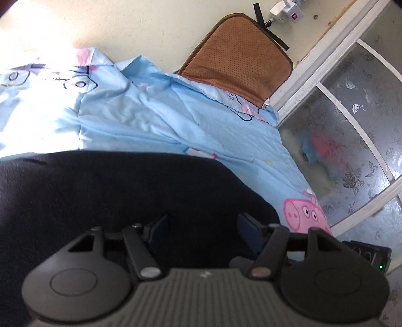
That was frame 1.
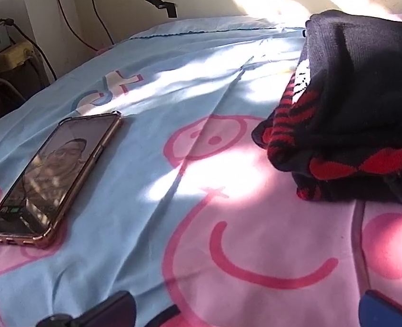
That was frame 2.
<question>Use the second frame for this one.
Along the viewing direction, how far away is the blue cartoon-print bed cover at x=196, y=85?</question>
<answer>0.390 meters</answer>
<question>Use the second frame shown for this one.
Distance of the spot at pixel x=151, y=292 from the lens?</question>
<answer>0.182 meters</answer>
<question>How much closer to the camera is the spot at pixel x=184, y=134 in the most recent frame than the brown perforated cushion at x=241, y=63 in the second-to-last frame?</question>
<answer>0.155 meters</answer>
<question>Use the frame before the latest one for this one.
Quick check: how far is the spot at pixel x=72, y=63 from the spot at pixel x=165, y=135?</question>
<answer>0.248 meters</answer>
